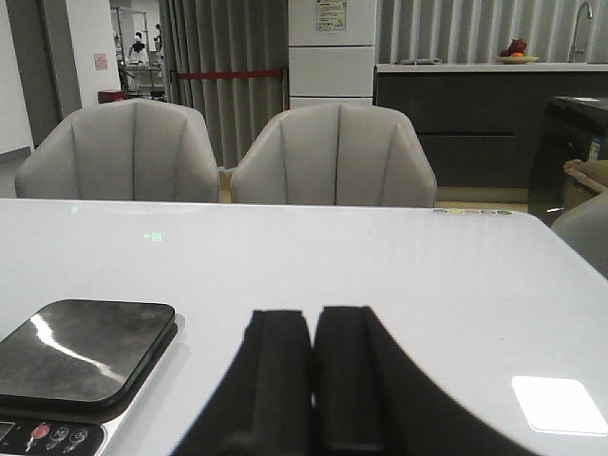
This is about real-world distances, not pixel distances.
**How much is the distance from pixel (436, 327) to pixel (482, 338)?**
roughly 0.045 m

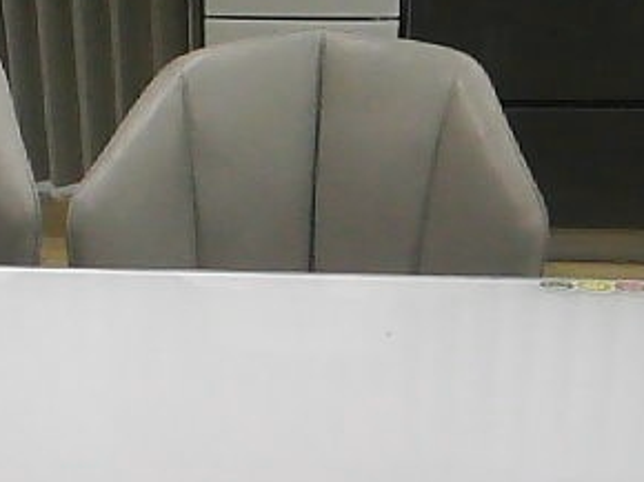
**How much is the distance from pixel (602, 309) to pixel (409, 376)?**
roughly 0.194 m

